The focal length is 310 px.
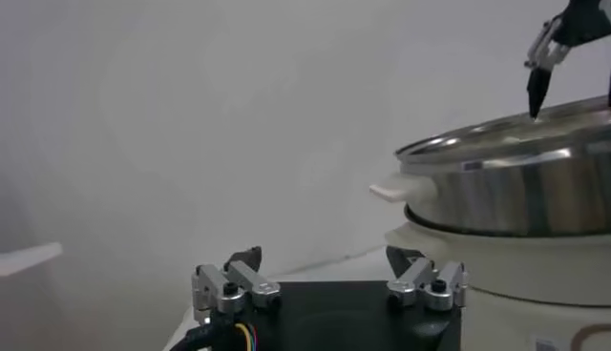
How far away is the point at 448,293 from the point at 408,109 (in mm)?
544

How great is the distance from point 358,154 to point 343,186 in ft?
0.237

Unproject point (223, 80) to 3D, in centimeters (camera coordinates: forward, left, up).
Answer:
(61.7, 16.7, 19.3)

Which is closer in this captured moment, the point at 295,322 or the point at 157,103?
the point at 295,322

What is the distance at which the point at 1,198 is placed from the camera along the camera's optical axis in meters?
0.623

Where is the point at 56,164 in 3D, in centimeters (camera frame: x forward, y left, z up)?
(62.1, 50.4, 2.8)

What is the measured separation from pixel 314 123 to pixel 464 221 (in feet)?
1.365

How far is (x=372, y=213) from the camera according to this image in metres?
0.664

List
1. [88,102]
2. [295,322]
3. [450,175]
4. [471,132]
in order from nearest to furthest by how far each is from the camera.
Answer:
[295,322]
[450,175]
[471,132]
[88,102]

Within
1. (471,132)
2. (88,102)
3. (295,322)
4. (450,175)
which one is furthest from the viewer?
(88,102)

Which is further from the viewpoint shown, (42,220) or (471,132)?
(42,220)

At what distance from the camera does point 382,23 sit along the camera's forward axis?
2.030ft

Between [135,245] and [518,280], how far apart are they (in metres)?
0.667

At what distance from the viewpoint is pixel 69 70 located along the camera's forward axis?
599mm

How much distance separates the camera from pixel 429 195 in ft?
0.930

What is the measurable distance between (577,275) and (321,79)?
1.678ft

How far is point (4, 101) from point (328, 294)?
769mm

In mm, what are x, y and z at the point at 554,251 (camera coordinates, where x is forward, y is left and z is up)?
(225, -178, -53)

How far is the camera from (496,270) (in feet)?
0.842

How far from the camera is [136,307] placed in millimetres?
667

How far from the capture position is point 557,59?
1.211ft

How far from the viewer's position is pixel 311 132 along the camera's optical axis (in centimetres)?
63.7
